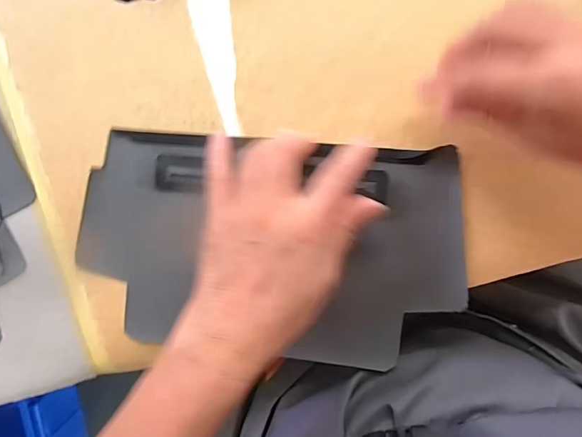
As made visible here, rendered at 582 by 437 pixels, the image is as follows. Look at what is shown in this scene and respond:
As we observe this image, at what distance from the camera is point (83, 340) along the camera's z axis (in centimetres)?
35.4

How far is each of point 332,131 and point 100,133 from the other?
0.589 ft

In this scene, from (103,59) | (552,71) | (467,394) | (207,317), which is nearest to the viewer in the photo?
(552,71)

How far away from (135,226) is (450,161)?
0.244m

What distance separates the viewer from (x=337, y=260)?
26.3cm

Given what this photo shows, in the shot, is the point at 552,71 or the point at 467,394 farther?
the point at 467,394

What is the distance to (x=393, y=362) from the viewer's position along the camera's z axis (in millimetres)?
325

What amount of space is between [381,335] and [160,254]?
183mm

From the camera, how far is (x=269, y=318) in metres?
0.245

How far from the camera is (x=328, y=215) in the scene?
0.261m

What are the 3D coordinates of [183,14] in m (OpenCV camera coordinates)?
(-0.080, -0.152, 0.323)

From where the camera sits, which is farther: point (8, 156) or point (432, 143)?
point (8, 156)

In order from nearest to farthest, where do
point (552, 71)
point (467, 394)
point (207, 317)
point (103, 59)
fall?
point (552, 71)
point (207, 317)
point (467, 394)
point (103, 59)

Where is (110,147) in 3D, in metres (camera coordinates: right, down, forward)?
(-0.141, -0.055, 0.338)

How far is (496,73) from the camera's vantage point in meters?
0.227

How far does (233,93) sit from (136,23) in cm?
9.2

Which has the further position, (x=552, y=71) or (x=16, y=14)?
(x=16, y=14)

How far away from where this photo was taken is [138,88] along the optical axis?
0.332m

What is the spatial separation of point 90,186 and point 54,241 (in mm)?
58

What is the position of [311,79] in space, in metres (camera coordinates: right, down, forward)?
(0.015, -0.103, 0.319)

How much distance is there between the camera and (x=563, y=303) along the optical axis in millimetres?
384

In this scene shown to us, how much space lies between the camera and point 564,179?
0.298 metres

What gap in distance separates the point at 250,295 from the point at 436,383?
164 mm
